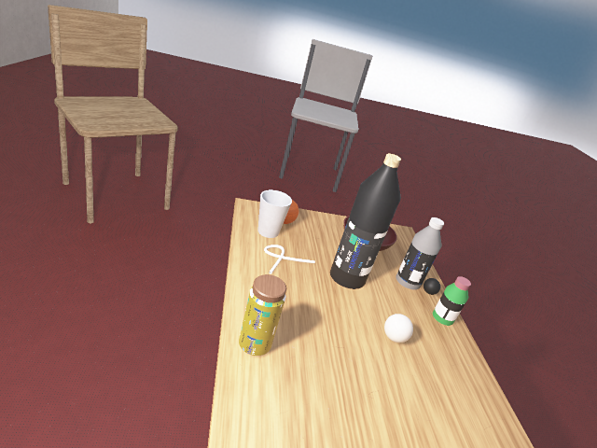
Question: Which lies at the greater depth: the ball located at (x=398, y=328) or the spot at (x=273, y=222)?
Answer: the spot at (x=273, y=222)

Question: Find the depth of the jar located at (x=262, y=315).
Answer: about 66.6 centimeters

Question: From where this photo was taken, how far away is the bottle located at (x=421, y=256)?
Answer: about 94.8 centimeters

